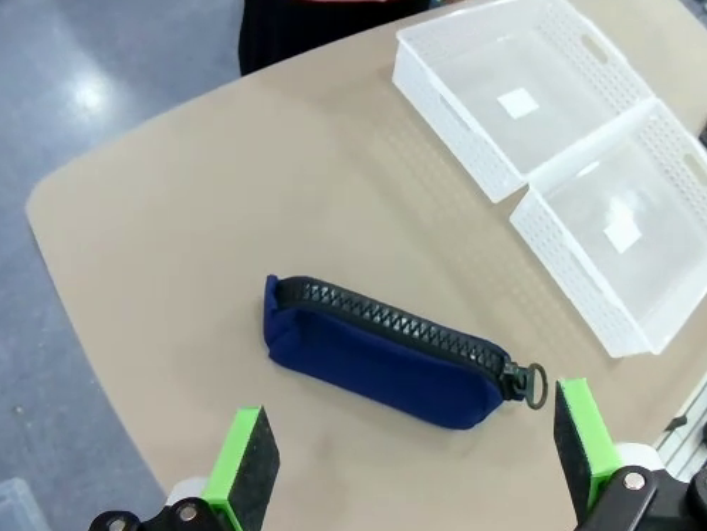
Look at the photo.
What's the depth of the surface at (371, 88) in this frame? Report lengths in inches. Roughly 22.5 in.
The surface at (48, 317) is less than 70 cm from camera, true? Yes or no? No.
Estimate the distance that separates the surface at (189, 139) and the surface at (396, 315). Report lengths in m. Straight line: 0.295 m.
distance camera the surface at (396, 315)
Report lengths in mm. I'd say 376 mm.
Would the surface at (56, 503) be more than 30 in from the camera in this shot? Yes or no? Yes.
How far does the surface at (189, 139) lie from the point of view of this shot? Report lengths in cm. Estimated at 50.9 cm.
